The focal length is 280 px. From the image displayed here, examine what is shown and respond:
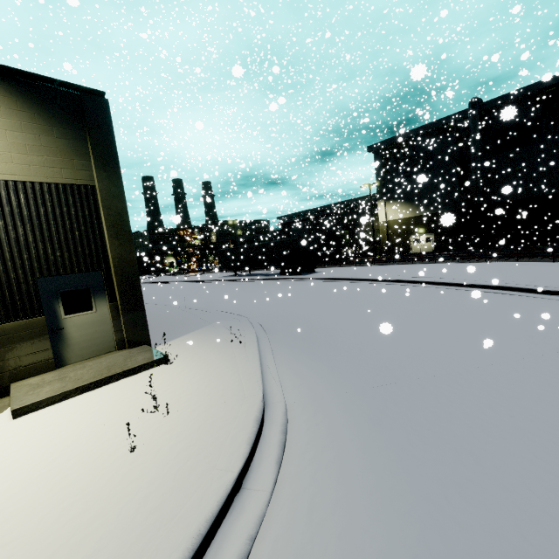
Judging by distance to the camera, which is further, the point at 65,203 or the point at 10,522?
the point at 65,203

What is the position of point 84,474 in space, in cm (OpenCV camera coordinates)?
(-264, 264, 378)

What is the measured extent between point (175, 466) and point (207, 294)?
2000 centimetres

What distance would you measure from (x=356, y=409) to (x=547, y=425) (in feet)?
8.66

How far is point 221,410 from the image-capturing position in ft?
16.2

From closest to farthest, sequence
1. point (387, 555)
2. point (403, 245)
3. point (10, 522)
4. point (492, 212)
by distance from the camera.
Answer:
point (387, 555) → point (10, 522) → point (492, 212) → point (403, 245)

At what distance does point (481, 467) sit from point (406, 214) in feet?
130

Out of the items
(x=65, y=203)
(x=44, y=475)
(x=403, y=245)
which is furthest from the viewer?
(x=403, y=245)

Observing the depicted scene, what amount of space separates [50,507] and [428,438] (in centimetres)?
491

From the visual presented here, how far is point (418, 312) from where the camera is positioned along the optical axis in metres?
10.5

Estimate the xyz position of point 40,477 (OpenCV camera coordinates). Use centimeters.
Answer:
(-328, 271, 383)

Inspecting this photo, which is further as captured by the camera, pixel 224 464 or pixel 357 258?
pixel 357 258

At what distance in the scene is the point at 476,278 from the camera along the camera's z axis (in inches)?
567

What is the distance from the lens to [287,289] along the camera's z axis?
2048cm

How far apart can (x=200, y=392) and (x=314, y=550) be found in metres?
3.57

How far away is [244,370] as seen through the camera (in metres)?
6.41

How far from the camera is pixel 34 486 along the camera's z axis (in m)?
3.67

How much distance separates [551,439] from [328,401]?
3120 millimetres

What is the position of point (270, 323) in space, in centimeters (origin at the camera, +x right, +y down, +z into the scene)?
(-38, 181, 1145)

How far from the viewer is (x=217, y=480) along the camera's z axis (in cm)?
335

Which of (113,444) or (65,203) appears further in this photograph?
(65,203)

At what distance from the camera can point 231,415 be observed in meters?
4.75

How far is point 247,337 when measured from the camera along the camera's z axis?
8.91m
